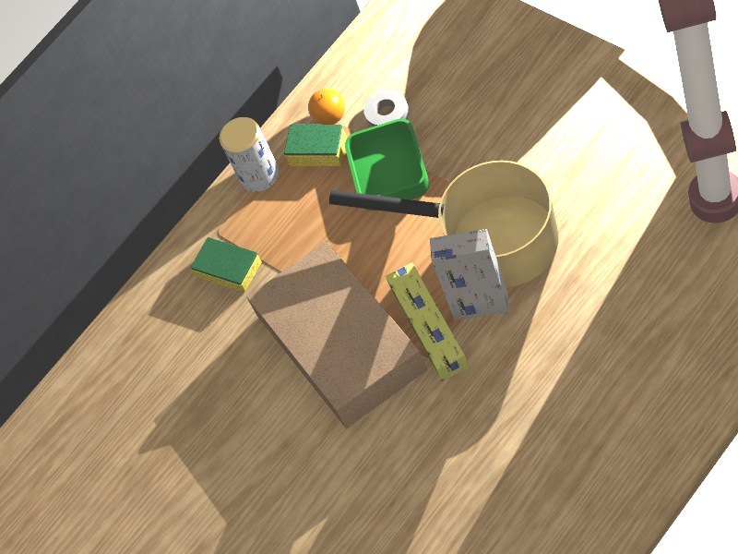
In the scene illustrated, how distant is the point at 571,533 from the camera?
8.657 ft

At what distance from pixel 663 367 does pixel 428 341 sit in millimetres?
344

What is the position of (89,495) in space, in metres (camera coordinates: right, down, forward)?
(-0.417, 0.326, 2.841)

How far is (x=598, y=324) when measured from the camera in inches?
110.05

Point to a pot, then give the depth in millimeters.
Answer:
(490, 206), 2935 millimeters

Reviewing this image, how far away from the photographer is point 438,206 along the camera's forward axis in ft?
9.340

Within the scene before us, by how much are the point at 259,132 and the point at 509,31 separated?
459mm

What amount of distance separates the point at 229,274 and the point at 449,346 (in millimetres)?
388

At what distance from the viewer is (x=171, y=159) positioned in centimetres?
335.5

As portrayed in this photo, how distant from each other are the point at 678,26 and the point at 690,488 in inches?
25.06

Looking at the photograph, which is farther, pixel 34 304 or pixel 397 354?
pixel 34 304

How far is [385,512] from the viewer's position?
2718 millimetres

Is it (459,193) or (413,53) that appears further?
(413,53)

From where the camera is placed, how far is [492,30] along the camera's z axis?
10.223 ft

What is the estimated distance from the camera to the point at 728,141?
8.800 ft

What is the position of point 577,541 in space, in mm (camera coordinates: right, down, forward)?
(288, 365, 2631)

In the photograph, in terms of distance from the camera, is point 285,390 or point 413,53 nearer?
point 285,390

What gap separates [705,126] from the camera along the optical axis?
2.664m
